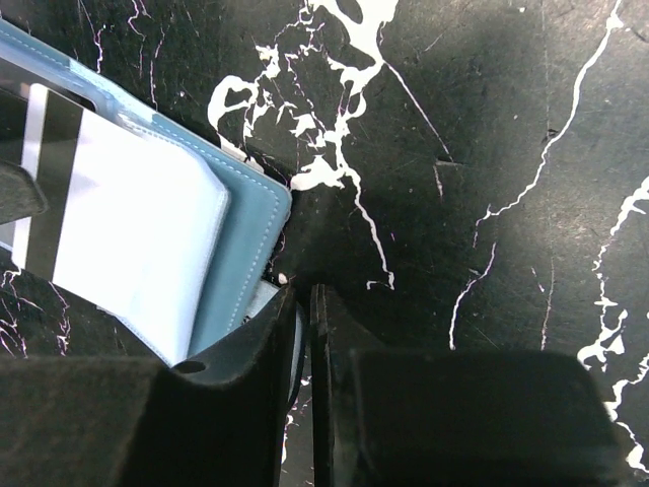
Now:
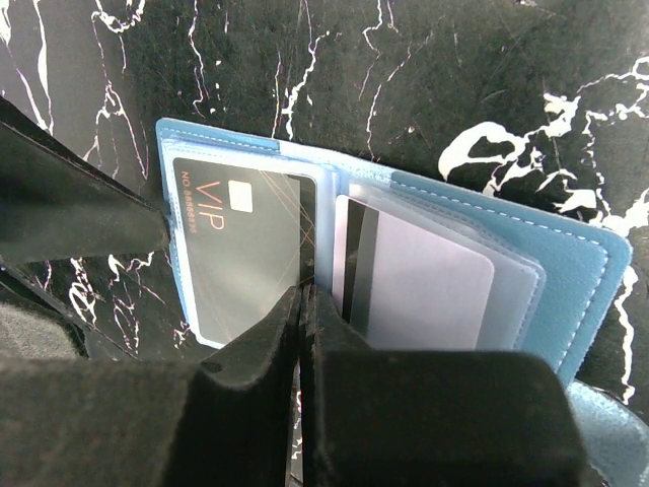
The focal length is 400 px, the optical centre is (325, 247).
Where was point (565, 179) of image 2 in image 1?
[290, 109]
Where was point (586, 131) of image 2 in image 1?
[289, 69]
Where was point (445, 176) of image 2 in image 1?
[215, 126]
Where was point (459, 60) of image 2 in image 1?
[196, 31]
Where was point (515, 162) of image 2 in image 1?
[256, 104]
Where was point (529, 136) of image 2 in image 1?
[257, 81]
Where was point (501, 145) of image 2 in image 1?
[243, 92]
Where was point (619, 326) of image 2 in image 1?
[364, 221]
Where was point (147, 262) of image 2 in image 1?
[18, 271]
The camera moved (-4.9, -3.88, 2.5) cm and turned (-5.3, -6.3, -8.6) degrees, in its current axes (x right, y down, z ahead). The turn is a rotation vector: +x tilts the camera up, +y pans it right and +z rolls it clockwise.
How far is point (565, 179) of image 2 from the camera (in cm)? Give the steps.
In image 1: (290, 109)
Lens distortion: small
Corrected for the turn = (290, 109) rotated by (5.3, 6.3, 8.6) degrees = (358, 66)
Shift in x = 358 - 565 = -207 px
Pixels from centre = 358 - 325 = 33 px
Depth = (focal length × move right - pixels from centre × move ahead) / shift = (400 × (-4.9) - 33 × 2.5) / (-207) = (-1960 - 82.5) / (-207) = -2042.5 / (-207) = 9.9 cm
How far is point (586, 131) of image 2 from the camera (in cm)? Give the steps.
In image 1: (289, 69)
Lens distortion: small
Corrected for the turn = (289, 69) rotated by (5.3, 6.3, 8.6) degrees = (363, 23)
Shift in x = 363 - 586 = -223 px
Pixels from centre = 363 - 325 = 38 px
Depth = (focal length × move right - pixels from centre × move ahead) / shift = (400 × (-4.9) - 38 × 2.5) / (-223) = (-1960 - 95) / (-223) = -2055 / (-223) = 9.2 cm
